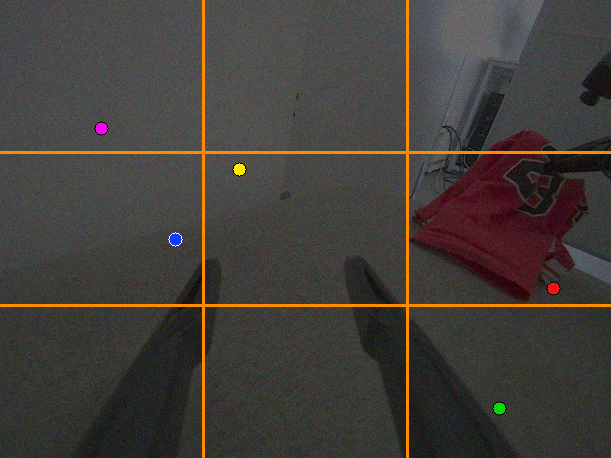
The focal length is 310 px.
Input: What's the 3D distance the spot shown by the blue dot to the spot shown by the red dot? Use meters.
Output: 0.379
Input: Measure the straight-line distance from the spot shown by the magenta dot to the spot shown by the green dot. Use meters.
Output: 0.445
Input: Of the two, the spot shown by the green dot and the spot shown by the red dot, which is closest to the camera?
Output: spot shown by the green dot
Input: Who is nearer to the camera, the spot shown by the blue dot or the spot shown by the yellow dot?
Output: spot shown by the blue dot
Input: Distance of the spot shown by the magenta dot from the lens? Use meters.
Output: 0.343
